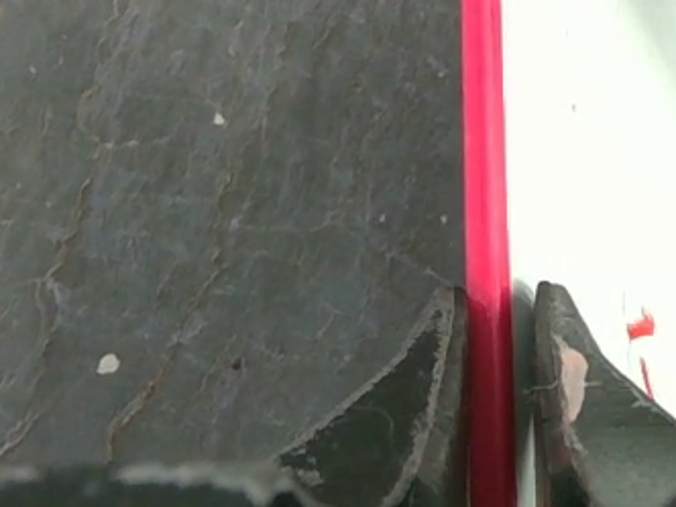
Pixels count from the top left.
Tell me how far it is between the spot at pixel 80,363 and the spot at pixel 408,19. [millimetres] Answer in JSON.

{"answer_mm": 187}

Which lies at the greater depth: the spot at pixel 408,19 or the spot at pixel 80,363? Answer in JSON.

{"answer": "spot at pixel 408,19"}

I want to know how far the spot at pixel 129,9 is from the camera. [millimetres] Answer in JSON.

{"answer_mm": 352}

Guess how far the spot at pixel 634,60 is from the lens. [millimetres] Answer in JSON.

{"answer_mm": 205}

